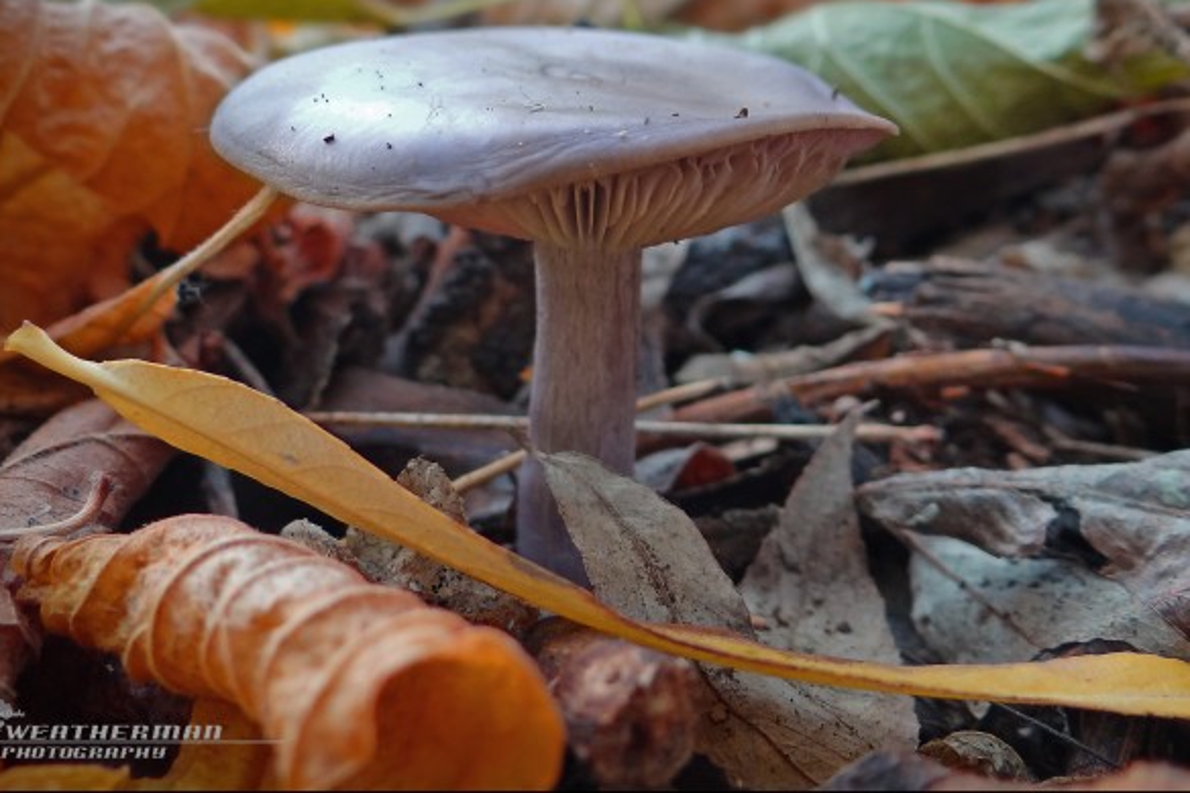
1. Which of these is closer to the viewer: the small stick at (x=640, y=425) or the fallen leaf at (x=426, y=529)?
It looks like the fallen leaf is nearer.
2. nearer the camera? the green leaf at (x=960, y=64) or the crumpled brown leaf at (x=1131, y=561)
The crumpled brown leaf is closer.
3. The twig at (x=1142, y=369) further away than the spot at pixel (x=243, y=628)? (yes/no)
Yes
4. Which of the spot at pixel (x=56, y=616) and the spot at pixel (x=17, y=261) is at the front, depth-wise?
The spot at pixel (x=56, y=616) is closer.
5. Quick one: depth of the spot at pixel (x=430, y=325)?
I'd say 7.1 inches.
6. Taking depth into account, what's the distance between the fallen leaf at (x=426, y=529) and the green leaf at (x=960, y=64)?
Straight line: 5.4 inches.
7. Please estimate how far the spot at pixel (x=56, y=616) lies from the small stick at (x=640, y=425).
approx 2.7 inches
